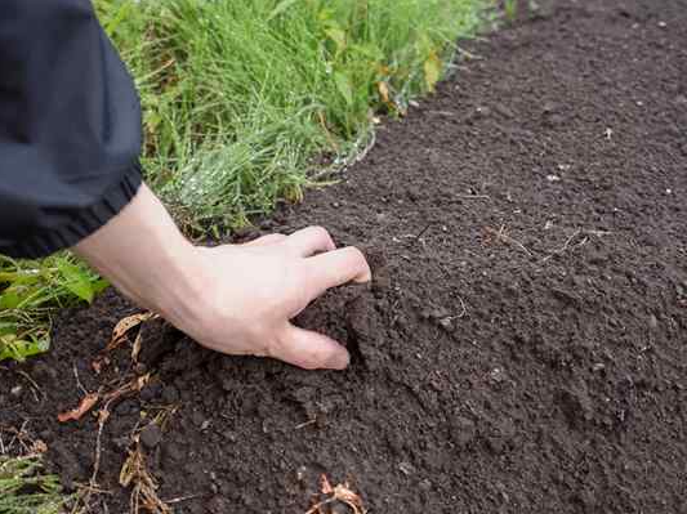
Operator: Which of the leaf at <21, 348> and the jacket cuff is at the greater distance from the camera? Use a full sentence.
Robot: Depth comparison of the leaf at <21, 348> and the jacket cuff: the farther is the leaf.
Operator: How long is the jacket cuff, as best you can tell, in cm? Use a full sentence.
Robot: The longest measurement of the jacket cuff is around 9.5 cm.
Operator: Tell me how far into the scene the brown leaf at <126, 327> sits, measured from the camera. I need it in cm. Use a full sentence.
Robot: From the viewpoint of this photo, the brown leaf at <126, 327> is 107.9 cm away.
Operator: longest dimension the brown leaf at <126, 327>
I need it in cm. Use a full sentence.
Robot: The length of the brown leaf at <126, 327> is about 4.9 cm.
